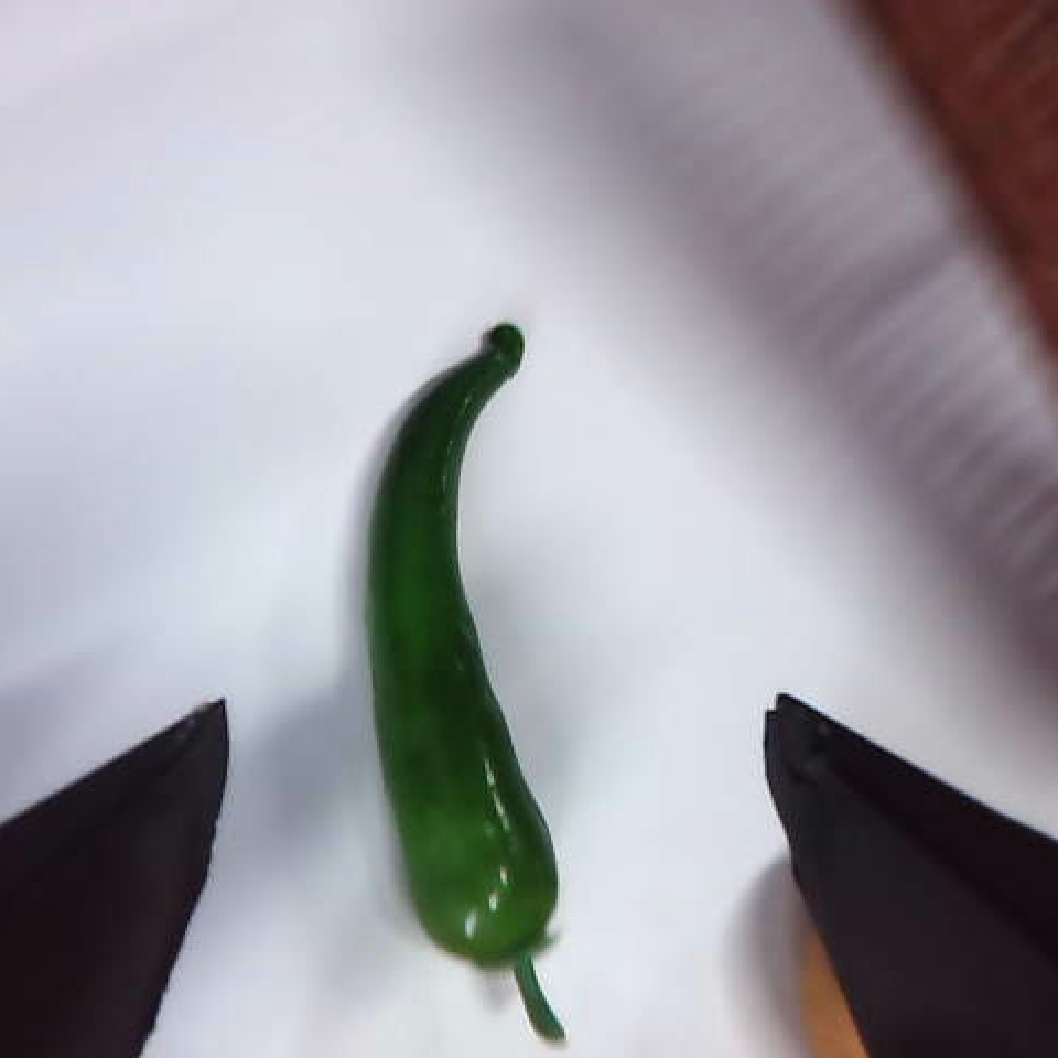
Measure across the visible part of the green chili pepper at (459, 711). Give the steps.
Actual size ~ 14.3 cm
Edges: (438, 377), (476, 966)
Size in the image = sqrt((476 - 438)**2 + (966 - 377)**2) = 590 px
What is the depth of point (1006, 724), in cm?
28.6
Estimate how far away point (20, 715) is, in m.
0.229
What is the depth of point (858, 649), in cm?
28.2
